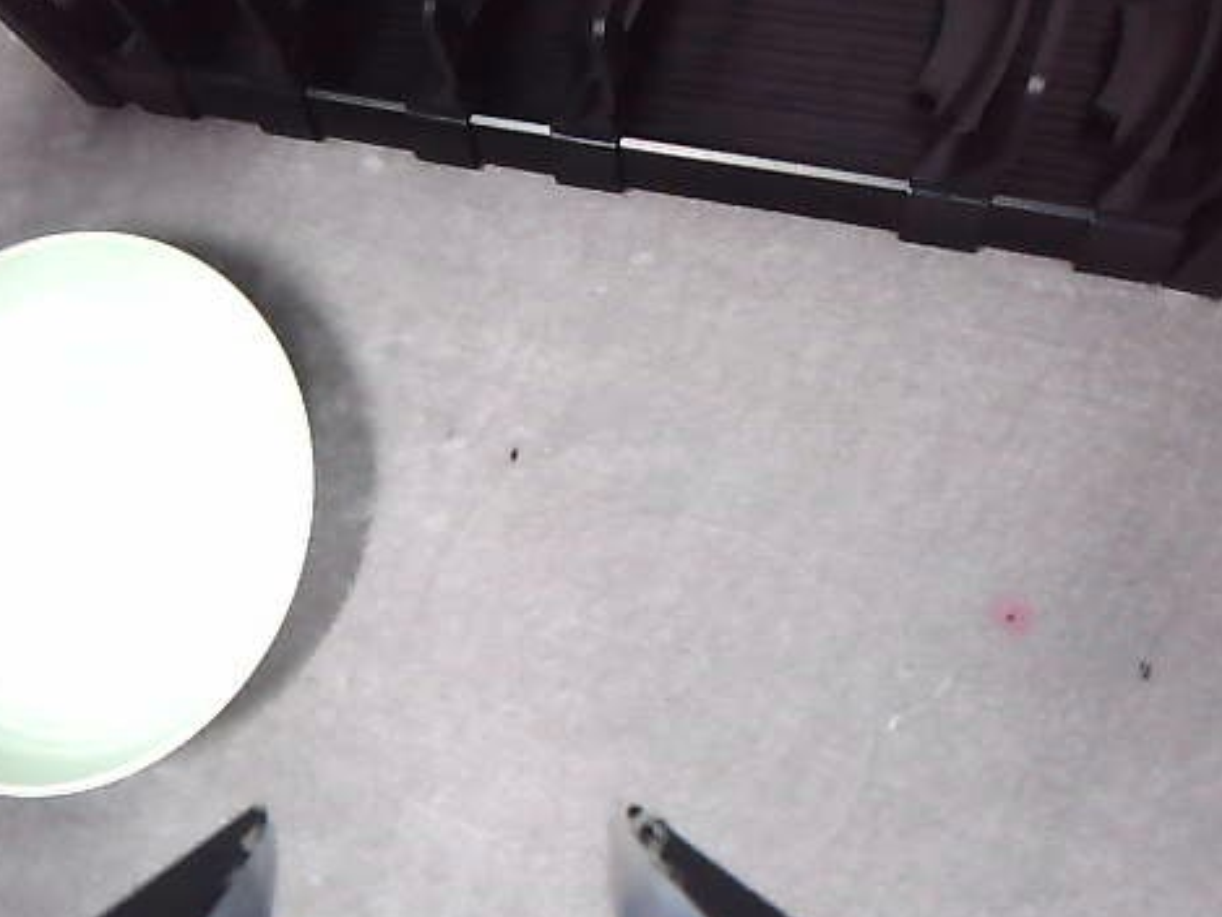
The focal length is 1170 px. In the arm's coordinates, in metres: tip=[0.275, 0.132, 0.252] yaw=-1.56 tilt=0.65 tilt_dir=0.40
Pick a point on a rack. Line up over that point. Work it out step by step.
Rack: at (702, 95)
Where the gripper would land: (668, 862)
Offset right in the image ≈ 0.020 m
Offset up in the image ≈ 0.245 m
Image right, in the arm's axes = (cos(yaw), sin(yaw)) = (cos(-1.56), sin(-1.56)) = (0.011, -1.000)
Image up, in the arm's axes = (-sin(yaw), cos(yaw)) = (1.000, 0.011)
Move = offset right × image right + offset up × image up = 0.020 × (0.011, -1.000) + 0.245 × (1.000, 0.011) = (0.245, -0.017) m
Target = tip + move = (0.275, 0.132) + (0.245, -0.017) = (0.520, 0.115) m
Distance to move = √(0.245² + (-0.017)²) = 0.246 m
Lined up to begin with (within 0.02 m)? 0.246 ≥ 0.02, so no
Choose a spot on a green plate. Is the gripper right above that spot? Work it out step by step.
Green plate: at (63, 511)
Where the gripper would land: (668, 862)
Offset right in the image ≈ -0.220 m
Offset up in the image ≈ 0.126 m
Image right, in the arm's axes = (cos(yaw), sin(yaw)) = (cos(-1.56), sin(-1.56)) = (0.011, -1.000)
Image up, in the arm's axes = (-sin(yaw), cos(yaw)) = (1.000, 0.011)
Move = offset right × image right + offset up × image up = -0.220 × (0.011, -1.000) + 0.126 × (1.000, 0.011) = (0.124, 0.221) m
Target = tip + move = (0.275, 0.132) + (0.124, 0.221) = (0.399, 0.353) m
Distance to move = √(0.124² + 0.221²) = 0.253 m
Lined up (within 0.02 m)? 0.253 ≥ 0.02, so no
